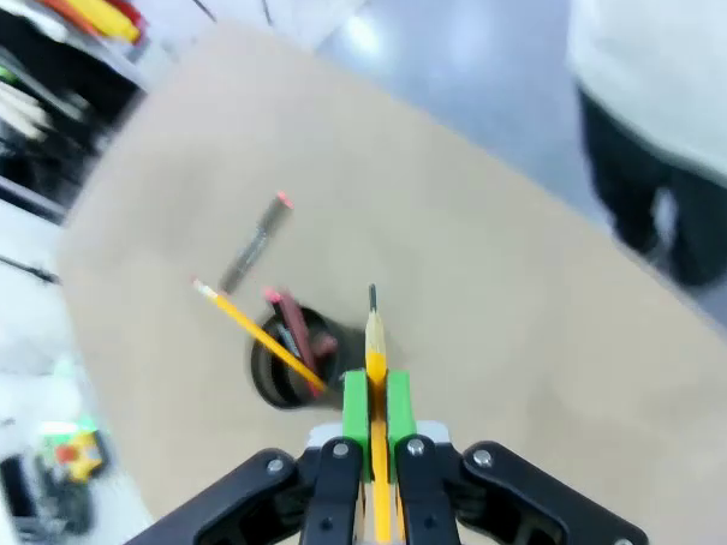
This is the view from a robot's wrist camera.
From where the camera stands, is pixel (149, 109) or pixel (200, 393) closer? Pixel (200, 393).
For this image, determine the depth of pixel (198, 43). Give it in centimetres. Around 71.4 cm.
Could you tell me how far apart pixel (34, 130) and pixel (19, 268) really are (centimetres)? Around 83.5 cm.
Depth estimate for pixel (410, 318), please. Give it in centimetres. Around 40.5 cm.
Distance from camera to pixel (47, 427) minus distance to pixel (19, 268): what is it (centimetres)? Around -22.7 cm.
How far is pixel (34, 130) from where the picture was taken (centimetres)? Around 136.4 cm.
